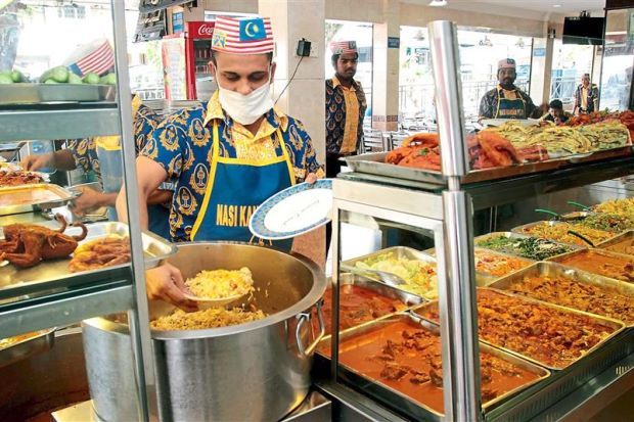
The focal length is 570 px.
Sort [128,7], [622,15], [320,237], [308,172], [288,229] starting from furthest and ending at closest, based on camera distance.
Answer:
[128,7], [320,237], [622,15], [308,172], [288,229]

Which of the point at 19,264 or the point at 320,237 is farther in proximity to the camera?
the point at 320,237

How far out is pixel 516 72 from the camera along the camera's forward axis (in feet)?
6.75

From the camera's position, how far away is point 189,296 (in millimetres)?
1478

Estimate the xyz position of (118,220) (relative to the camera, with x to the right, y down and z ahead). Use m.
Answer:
(-0.38, 0.02, 1.09)

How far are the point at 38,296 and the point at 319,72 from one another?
4763mm

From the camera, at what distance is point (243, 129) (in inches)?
95.0

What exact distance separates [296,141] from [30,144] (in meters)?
1.35

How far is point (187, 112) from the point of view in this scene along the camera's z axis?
238cm

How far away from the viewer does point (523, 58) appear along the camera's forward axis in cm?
207

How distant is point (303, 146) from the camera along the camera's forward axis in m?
2.57

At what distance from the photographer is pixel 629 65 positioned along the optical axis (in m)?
3.79

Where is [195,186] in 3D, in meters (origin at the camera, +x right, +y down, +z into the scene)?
(-0.50, -0.10, 2.36)

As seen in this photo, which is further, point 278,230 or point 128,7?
point 128,7

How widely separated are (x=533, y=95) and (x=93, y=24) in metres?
1.76

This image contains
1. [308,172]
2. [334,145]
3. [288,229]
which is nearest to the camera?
[288,229]

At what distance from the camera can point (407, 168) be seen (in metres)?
1.35

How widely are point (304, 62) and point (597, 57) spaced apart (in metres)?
2.68

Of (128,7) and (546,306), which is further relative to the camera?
(128,7)

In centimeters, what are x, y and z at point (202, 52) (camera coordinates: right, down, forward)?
(-118, -164, 591)

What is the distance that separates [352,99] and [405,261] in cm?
455

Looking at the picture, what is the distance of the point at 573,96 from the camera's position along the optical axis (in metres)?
2.75

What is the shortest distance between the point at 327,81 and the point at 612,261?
395cm
